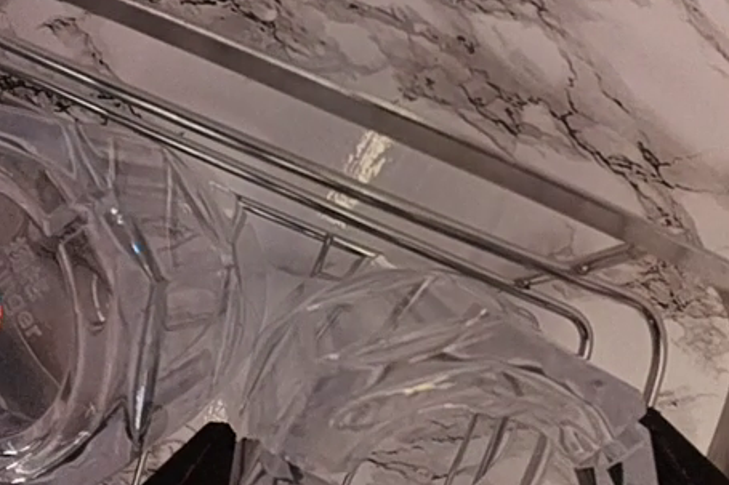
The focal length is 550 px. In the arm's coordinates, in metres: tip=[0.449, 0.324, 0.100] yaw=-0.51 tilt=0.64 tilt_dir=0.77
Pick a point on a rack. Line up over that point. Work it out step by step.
Rack: at (374, 224)
Where the gripper would land: (365, 366)
Offset right in the picture ≈ 0.004 m
Offset up in the picture ≈ 0.049 m
Picture right, in the arm's axes = (cos(yaw), sin(yaw)) = (cos(-0.51), sin(-0.51)) = (0.873, -0.488)
Picture up, in the arm's axes = (-sin(yaw), cos(yaw)) = (0.488, 0.873)
Move = offset right * picture right + offset up * picture up = 0.004 * (0.873, -0.488) + 0.049 * (0.488, 0.873) = (0.027, 0.041) m
Goal = tip + move = (0.449, 0.324) + (0.027, 0.041) = (0.476, 0.365) m
Distance to move = sqrt(0.027^2 + 0.041^2) = 0.049 m
Lined up before the move (within 0.02 m)? 0.049 >= 0.02, so no
